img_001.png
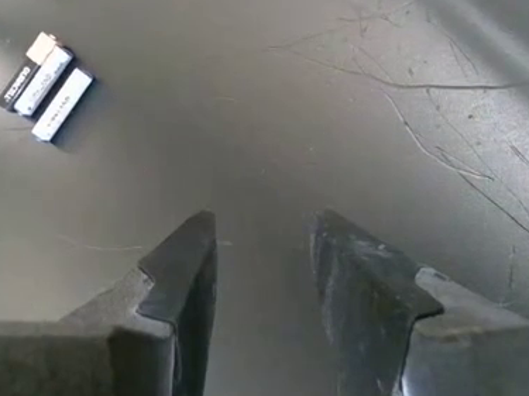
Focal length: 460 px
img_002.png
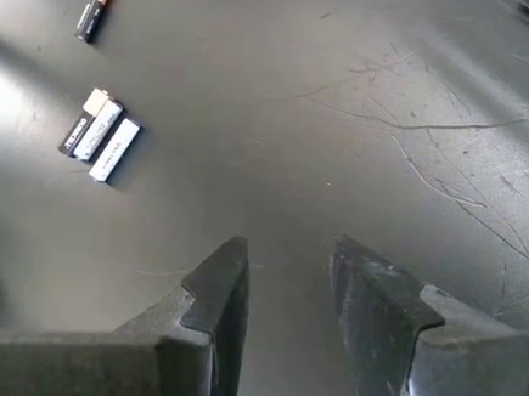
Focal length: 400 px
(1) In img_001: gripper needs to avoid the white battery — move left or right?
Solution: Right.
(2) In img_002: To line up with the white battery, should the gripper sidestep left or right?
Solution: Left.
